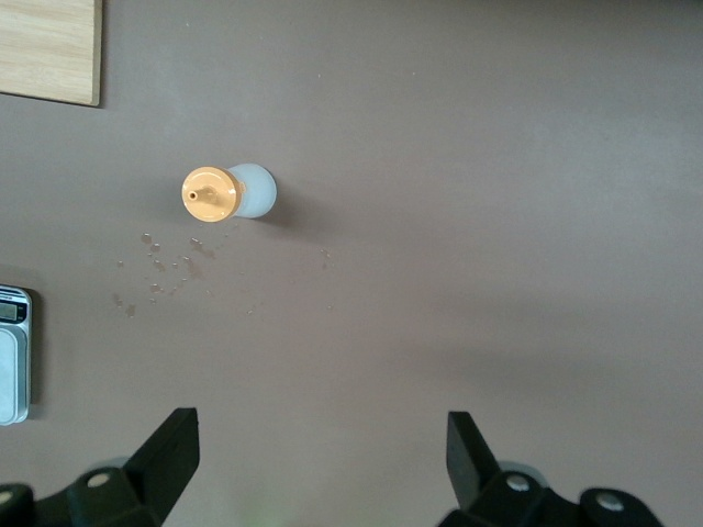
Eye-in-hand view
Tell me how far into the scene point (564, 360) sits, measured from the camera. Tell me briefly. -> From the lens, point (564, 360) is about 60.3 cm away.
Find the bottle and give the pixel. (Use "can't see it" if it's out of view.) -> (225, 192)
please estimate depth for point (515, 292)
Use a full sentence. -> The distance between the camera and point (515, 292) comes out to 58.6 cm.
